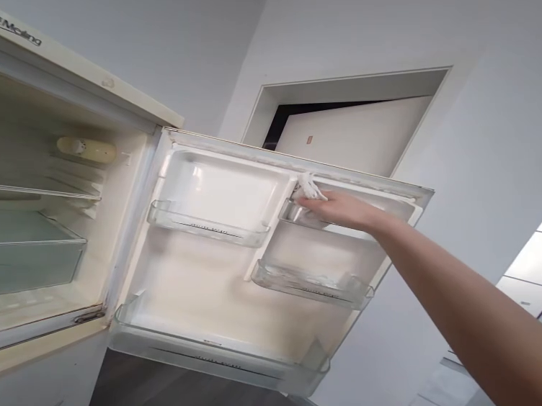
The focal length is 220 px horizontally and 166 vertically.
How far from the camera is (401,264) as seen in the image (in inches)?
10.12

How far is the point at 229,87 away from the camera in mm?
1434

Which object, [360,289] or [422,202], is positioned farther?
[422,202]

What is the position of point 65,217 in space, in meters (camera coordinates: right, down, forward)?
(-0.597, 0.053, 0.552)

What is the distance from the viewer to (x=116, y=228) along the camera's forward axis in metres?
0.444

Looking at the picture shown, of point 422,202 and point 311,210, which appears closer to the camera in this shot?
point 311,210

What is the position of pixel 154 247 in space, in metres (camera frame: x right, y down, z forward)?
(-0.240, 0.120, 0.417)

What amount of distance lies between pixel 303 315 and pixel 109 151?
2.087ft

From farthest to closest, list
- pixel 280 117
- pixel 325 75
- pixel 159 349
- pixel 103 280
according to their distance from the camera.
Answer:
1. pixel 280 117
2. pixel 325 75
3. pixel 103 280
4. pixel 159 349

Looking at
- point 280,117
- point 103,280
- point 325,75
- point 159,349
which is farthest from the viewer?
point 280,117

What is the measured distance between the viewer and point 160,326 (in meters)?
0.416

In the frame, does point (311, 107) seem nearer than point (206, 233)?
No

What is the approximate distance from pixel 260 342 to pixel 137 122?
0.634 meters

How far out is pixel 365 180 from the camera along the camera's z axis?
17.36 inches

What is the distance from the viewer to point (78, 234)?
0.495m

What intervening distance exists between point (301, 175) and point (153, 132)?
31.6 centimetres

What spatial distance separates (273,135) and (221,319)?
5.011ft

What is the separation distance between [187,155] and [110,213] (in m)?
0.266

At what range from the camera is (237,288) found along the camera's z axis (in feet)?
1.401

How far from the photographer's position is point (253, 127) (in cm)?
143.1

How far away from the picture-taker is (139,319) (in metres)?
0.416

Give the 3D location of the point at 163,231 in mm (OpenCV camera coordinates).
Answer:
(-219, 75, 418)

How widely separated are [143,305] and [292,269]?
0.342 metres
